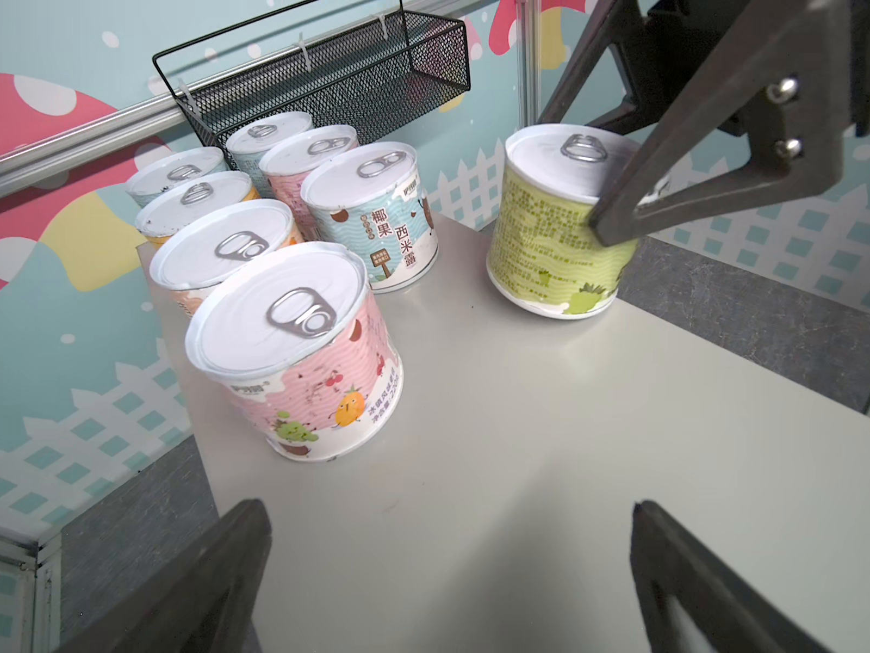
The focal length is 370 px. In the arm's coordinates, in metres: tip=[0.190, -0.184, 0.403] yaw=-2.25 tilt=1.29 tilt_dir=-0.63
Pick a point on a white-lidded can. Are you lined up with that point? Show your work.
White-lidded can: at (364, 196)
Spot straight below the gripper: (468, 578)
Gap right in the image ≈ -0.041 m
Gap up in the image ≈ 0.159 m
Image right, in the arm's axes = (cos(yaw), sin(yaw)) = (cos(-2.25), sin(-2.25)) = (-0.628, -0.778)
Image up, in the arm's axes = (-sin(yaw), cos(yaw)) = (0.778, -0.628)
Move = gap right · image right + gap up · image up = -0.041 · (-0.628, -0.778) + 0.159 · (0.778, -0.628) = (0.149, -0.068) m
New position = tip + move = (0.190, -0.184) + (0.149, -0.068) = (0.339, -0.252) m
Distance to move = √(0.149² + (-0.068)²) = 0.164 m
Lined up (within 0.02 m)? 0.164 ≥ 0.02, so no
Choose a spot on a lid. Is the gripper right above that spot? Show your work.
Lid: at (291, 300)
Spot straight below the gripper: (468, 578)
Gap right in the image ≈ -0.062 m
Gap up in the image ≈ 0.083 m
Image right, in the arm's axes = (cos(yaw), sin(yaw)) = (cos(-2.25), sin(-2.25)) = (-0.628, -0.778)
Image up, in the arm's axes = (-sin(yaw), cos(yaw)) = (0.778, -0.628)
Move = gap right · image right + gap up · image up = -0.062 · (-0.628, -0.778) + 0.083 · (0.778, -0.628) = (0.104, -0.004) m
New position = tip + move = (0.190, -0.184) + (0.104, -0.004) = (0.294, -0.188) m
Distance to move = √(0.104² + (-0.004)²) = 0.104 m
Lined up (within 0.02 m)? 0.104 ≥ 0.02, so no
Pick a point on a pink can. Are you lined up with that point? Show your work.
Pink can: at (287, 332)
Spot straight below the gripper: (468, 578)
Gap right in the image ≈ -0.057 m
Gap up in the image ≈ 0.064 m
Image right, in the arm's axes = (cos(yaw), sin(yaw)) = (cos(-2.25), sin(-2.25)) = (-0.628, -0.778)
Image up, in the arm's axes = (-sin(yaw), cos(yaw)) = (0.778, -0.628)
Move = gap right · image right + gap up · image up = -0.057 · (-0.628, -0.778) + 0.064 · (0.778, -0.628) = (0.086, 0.004) m
New position = tip + move = (0.190, -0.184) + (0.086, 0.004) = (0.276, -0.180) m
Distance to move = √(0.086² + 0.004²) = 0.086 m
Lined up (within 0.02 m)? 0.086 ≥ 0.02, so no
